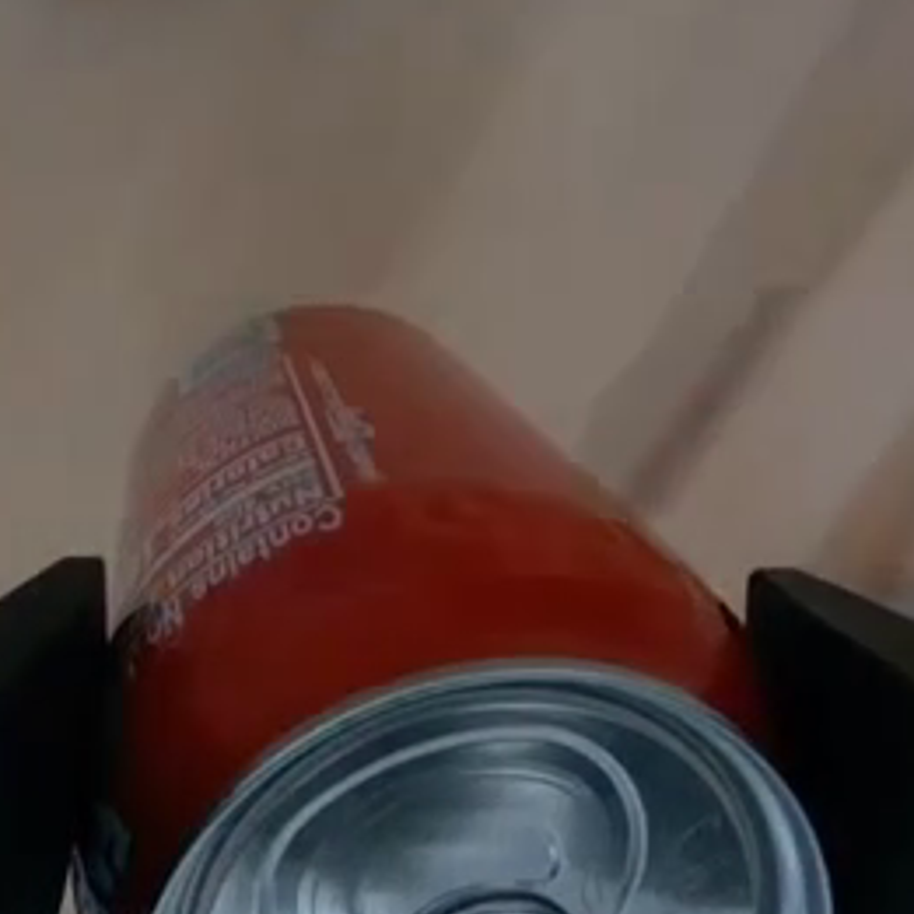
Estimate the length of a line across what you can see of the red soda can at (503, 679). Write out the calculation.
True span ≈ 4.8 cm
Endpoints: (120, 679), (751, 679)
Apparent span = 751 − 120 = 631 px
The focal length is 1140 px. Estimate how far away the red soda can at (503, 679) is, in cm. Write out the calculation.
Distance = focal length × true span ÷ apparent span = 1140 × 4.8 ÷ 631 = 8.7 cm
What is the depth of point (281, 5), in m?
0.21
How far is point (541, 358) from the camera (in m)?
0.24
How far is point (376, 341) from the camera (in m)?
0.15
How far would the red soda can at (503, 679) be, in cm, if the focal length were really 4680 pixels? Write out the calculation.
Distance = focal length × true span ÷ apparent span = 4680 × 4.8 ÷ 631 = 35.6 cm
